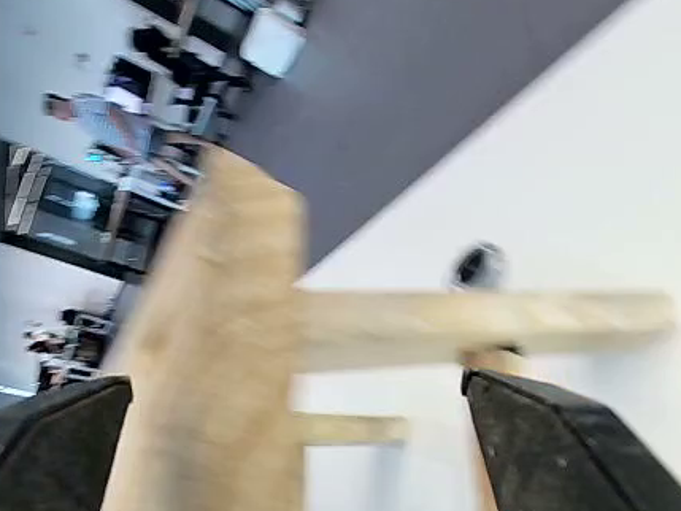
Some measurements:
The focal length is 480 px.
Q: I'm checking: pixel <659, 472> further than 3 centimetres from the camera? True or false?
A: true
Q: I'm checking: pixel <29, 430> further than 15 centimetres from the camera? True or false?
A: false
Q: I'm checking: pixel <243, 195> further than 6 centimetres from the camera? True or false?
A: true
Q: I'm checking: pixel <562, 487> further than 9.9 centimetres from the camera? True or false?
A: false
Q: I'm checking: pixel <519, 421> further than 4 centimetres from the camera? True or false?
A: true
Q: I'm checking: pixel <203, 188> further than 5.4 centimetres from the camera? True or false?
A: true
